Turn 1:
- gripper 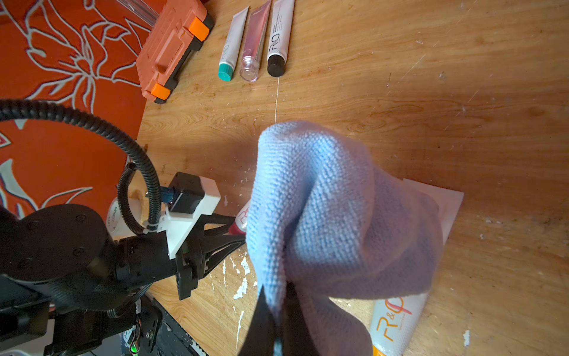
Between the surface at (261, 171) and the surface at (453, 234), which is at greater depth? the surface at (453, 234)
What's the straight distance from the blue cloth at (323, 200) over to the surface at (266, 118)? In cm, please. approximately 29.0cm
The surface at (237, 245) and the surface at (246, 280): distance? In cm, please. approximately 5.2cm
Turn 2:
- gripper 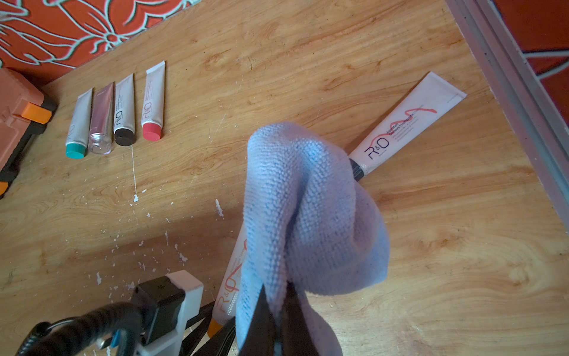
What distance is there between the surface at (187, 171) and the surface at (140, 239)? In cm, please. approximately 13.4cm
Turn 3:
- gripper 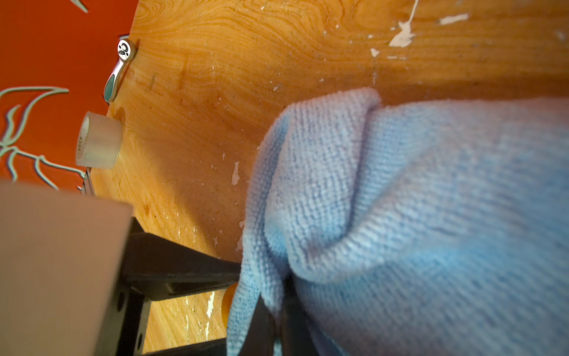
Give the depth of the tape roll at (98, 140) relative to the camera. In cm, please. approximately 35.3cm
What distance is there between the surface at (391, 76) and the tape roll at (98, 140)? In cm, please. approximately 45.2cm
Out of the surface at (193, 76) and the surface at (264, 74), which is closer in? the surface at (264, 74)
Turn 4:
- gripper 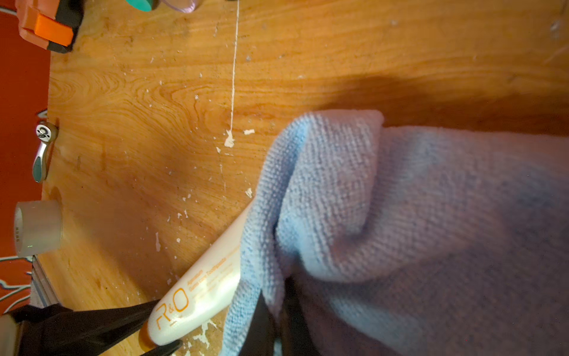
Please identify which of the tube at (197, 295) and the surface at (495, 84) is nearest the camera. the surface at (495, 84)
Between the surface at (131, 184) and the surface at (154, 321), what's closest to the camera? the surface at (154, 321)
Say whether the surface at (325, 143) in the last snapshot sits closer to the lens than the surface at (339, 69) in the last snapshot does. yes
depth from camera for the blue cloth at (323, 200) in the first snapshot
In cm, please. approximately 7.8cm
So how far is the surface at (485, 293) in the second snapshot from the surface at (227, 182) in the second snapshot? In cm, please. approximately 32.3cm
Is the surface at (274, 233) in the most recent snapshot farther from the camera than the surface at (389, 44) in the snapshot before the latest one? no
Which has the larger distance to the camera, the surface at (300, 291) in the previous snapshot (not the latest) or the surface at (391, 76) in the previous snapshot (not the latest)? the surface at (391, 76) in the previous snapshot (not the latest)
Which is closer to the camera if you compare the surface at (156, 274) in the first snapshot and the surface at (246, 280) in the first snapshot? the surface at (156, 274) in the first snapshot
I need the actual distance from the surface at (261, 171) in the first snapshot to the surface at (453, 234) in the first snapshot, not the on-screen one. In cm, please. approximately 20.7cm
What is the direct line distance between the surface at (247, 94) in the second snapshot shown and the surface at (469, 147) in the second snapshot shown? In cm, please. approximately 30.8cm
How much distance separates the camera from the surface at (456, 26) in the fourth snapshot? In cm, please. approximately 9.2cm
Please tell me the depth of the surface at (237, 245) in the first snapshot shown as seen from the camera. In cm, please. approximately 30.7cm
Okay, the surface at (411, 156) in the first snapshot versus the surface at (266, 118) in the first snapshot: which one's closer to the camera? the surface at (411, 156) in the first snapshot
